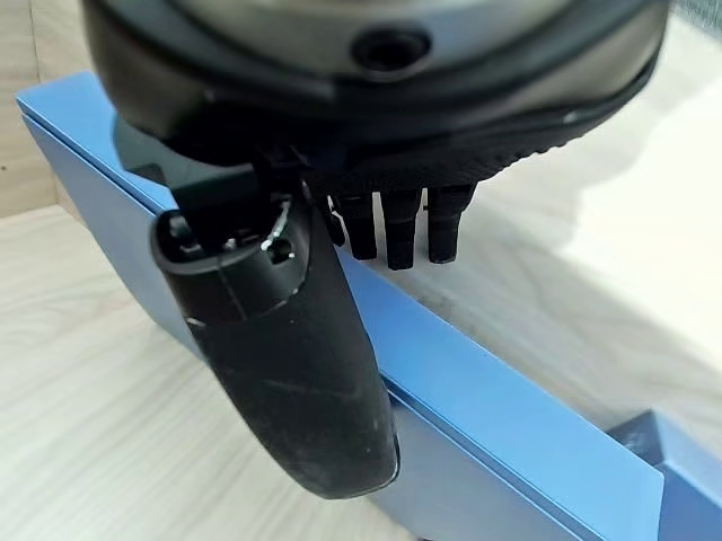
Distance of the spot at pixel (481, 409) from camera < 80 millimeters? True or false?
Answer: False.
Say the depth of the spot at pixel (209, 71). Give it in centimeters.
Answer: 4.3 centimeters.
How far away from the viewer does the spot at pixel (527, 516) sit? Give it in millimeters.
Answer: 112 millimeters.
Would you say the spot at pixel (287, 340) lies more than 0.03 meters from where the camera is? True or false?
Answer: True.
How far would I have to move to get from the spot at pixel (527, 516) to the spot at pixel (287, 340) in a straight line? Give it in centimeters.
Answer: 10.8 centimeters.
